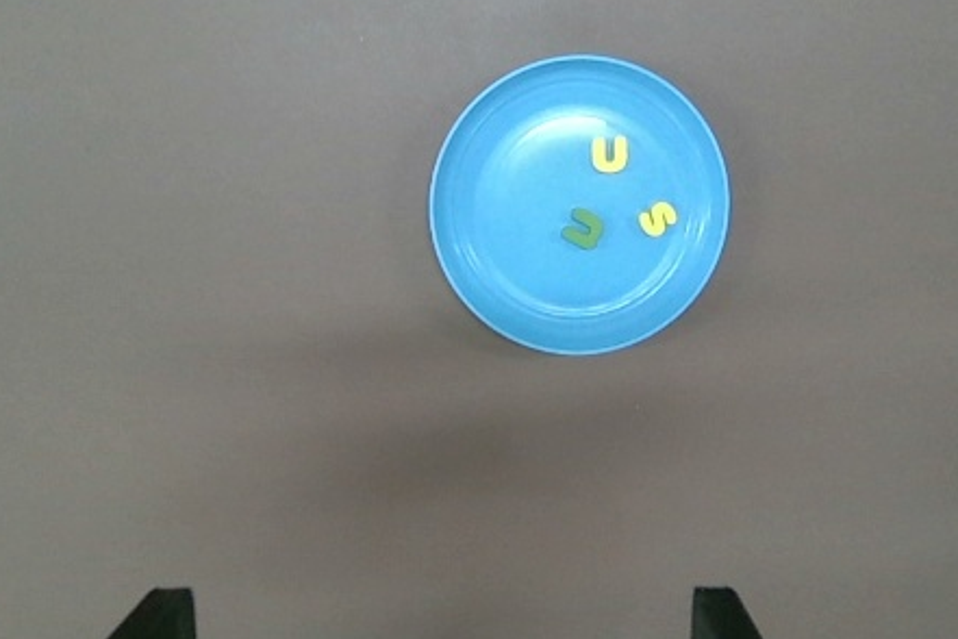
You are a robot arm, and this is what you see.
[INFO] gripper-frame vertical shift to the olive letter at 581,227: Up 3in
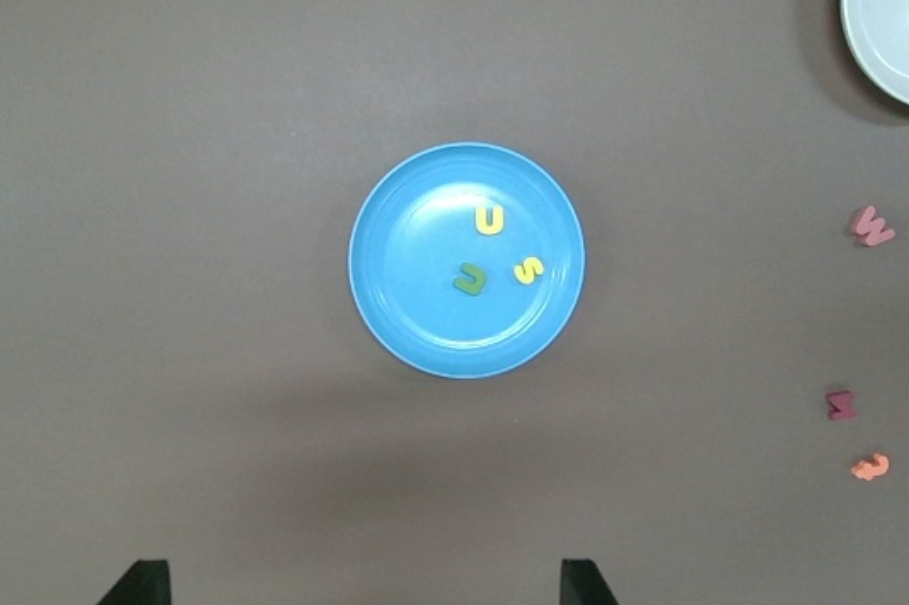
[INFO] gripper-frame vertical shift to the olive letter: Up 3in
